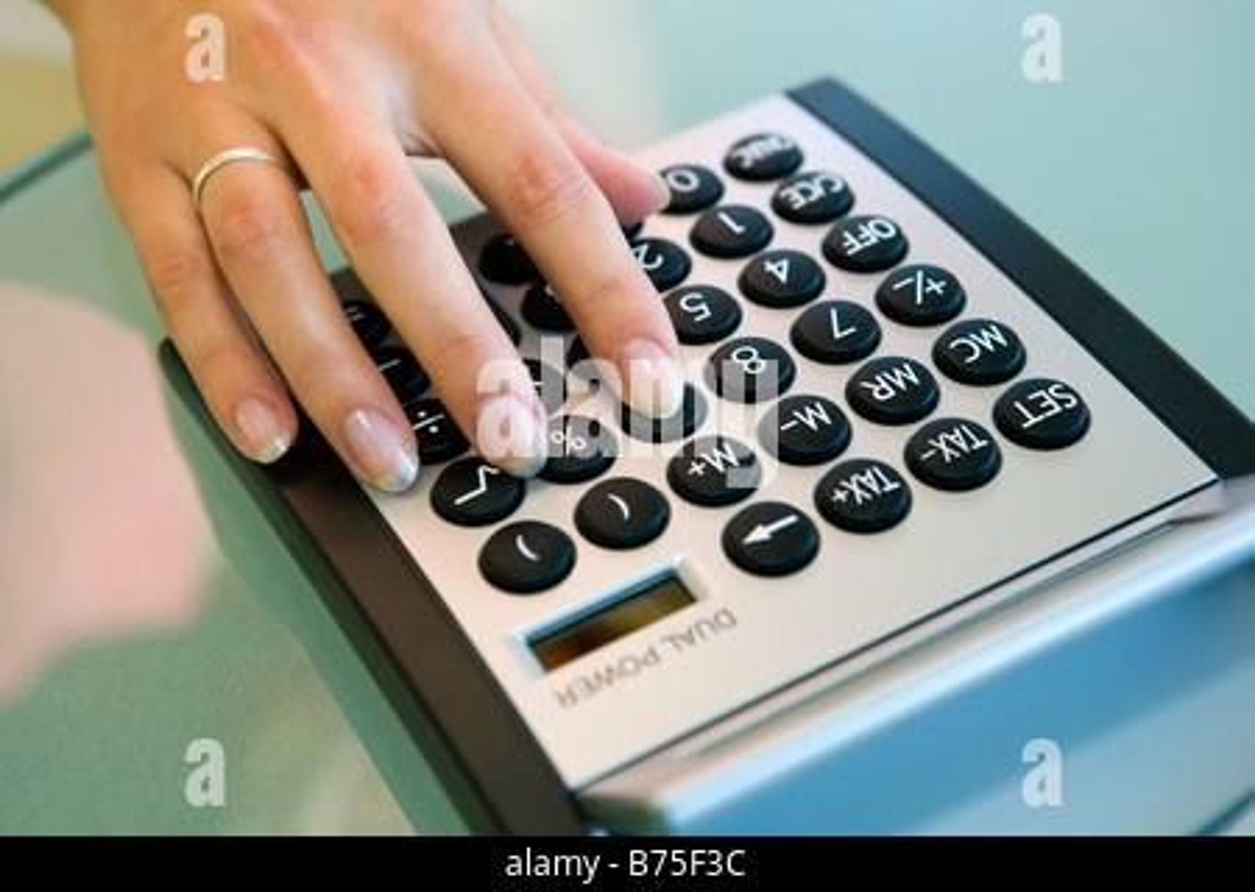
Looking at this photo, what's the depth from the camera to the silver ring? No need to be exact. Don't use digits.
Forty-one centimetres.
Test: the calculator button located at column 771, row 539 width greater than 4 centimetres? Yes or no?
No.
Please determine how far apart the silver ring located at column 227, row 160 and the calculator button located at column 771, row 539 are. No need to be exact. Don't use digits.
Fourteen centimetres.
